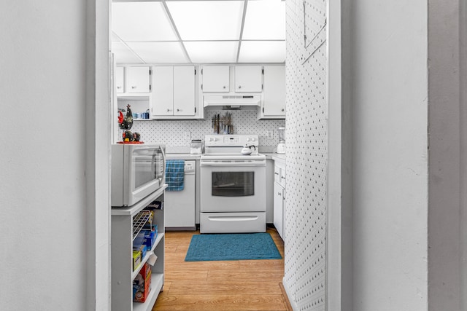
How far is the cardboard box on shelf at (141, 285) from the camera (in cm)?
161.1
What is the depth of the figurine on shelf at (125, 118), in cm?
158.5
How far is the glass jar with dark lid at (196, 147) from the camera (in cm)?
381.8
